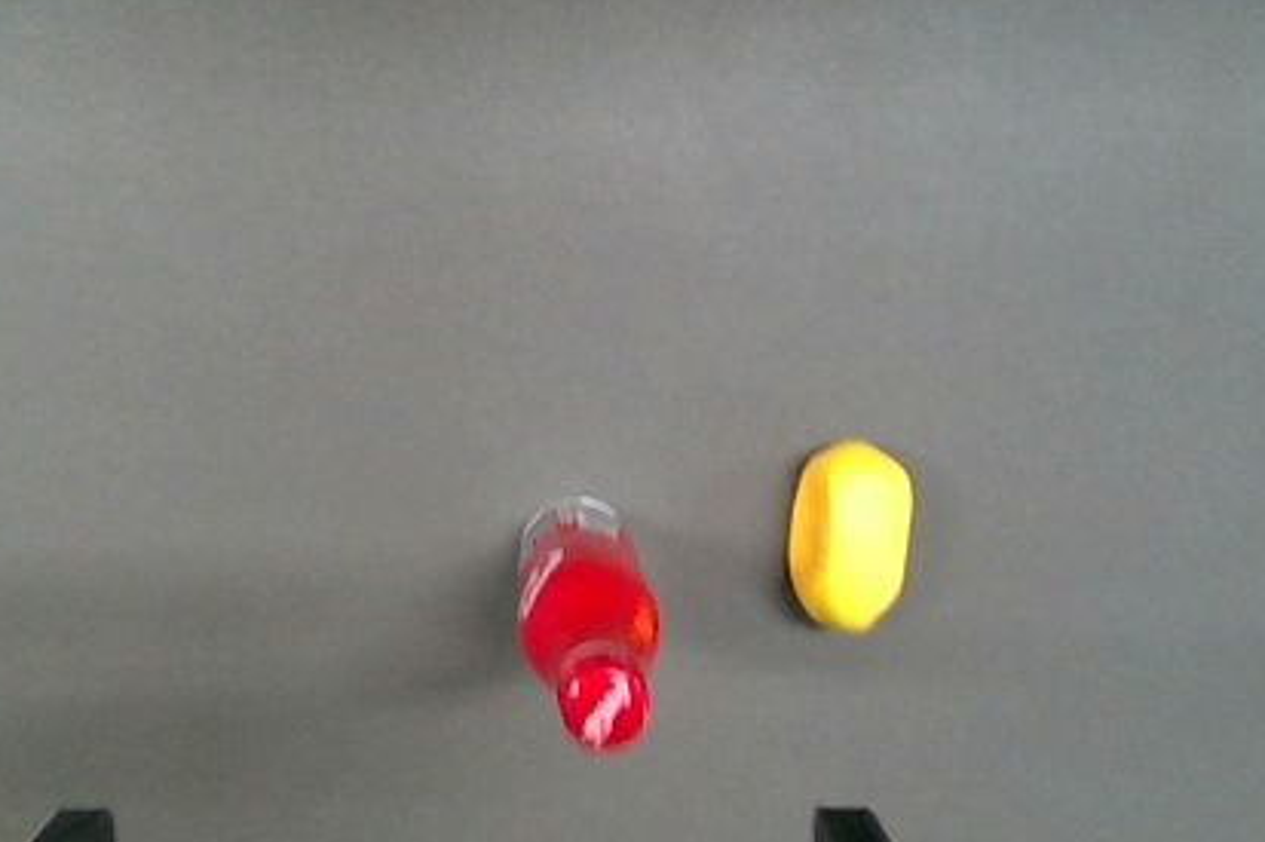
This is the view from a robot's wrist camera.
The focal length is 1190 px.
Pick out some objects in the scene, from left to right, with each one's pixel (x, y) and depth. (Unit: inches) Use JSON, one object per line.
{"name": "red bottle", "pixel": [589, 623], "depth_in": 15.4}
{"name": "yellow object", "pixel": [853, 503], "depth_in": 20.2}

